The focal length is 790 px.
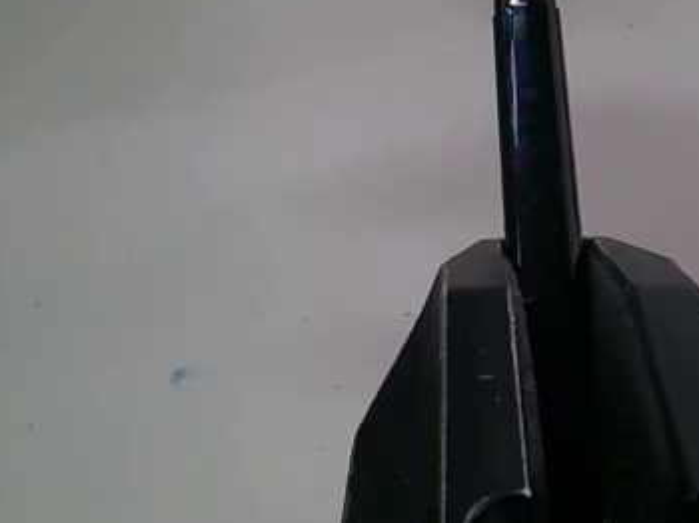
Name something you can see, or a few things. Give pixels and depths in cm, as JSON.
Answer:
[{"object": "thin black marker", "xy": [536, 112], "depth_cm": 9.6}]

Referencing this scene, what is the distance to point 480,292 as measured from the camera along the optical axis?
3.05 inches

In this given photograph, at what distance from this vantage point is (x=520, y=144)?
95mm

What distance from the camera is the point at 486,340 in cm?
7.1

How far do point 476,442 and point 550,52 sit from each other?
57 millimetres

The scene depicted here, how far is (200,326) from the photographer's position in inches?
7.70

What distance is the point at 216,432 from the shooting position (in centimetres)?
18.6

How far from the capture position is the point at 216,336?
19.5 cm

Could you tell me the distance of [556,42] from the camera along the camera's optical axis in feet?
0.326

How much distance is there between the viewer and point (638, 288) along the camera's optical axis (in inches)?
2.89

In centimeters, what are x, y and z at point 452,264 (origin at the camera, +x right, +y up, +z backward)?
(1.2, 0.0, -8.8)

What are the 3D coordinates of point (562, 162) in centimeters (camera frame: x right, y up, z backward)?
(2.6, 1.2, -9.4)
